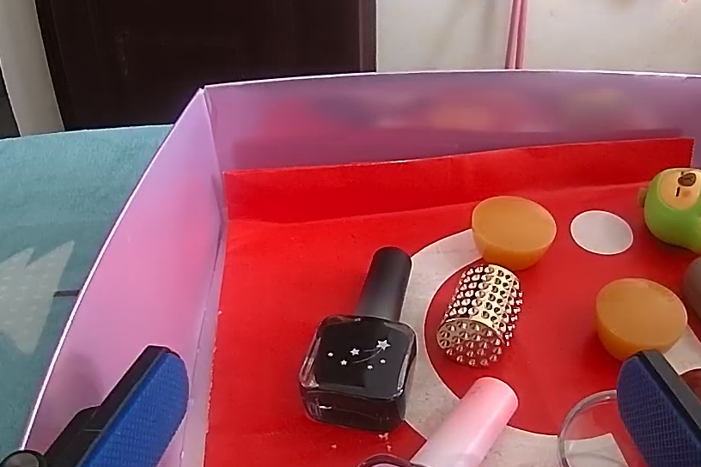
What would you say the width of the studded gold cylinder near (482,315) is in m? Format: JSON
Answer:
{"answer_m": 0.023}
I'd like the distance from the camera to the studded gold cylinder near (482,315). [m] Format: JSON
Answer:
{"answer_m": 0.174}
Roughly how long would you say the studded gold cylinder near (482,315) is in m? Format: JSON
Answer:
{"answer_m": 0.038}
